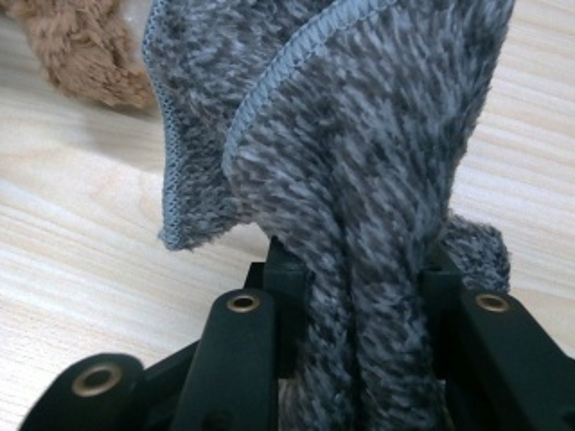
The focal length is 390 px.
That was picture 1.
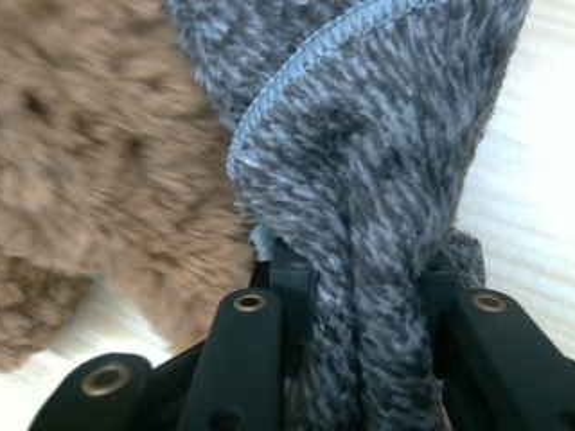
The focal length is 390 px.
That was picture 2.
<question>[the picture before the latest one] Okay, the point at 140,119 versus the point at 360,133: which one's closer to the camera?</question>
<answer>the point at 360,133</answer>
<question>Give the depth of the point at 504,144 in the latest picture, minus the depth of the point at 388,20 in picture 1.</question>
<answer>97 mm</answer>
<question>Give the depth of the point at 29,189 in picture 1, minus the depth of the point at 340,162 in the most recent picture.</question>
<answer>108 mm</answer>
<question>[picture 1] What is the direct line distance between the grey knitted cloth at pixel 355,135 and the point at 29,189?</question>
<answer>174 mm</answer>
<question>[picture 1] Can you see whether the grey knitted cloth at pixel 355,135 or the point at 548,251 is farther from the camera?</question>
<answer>the point at 548,251</answer>
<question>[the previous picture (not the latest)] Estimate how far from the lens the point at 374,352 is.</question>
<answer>74 mm</answer>
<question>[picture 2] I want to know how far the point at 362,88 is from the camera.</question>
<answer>74 mm</answer>
